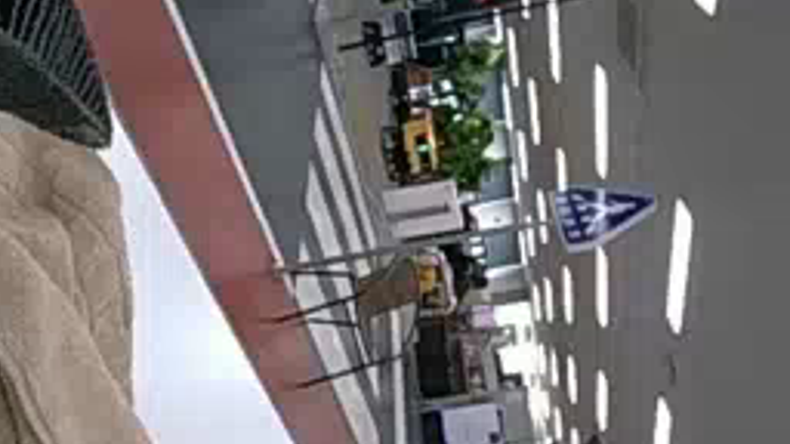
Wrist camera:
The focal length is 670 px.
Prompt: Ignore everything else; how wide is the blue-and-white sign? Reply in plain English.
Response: About 1.3 ft across.

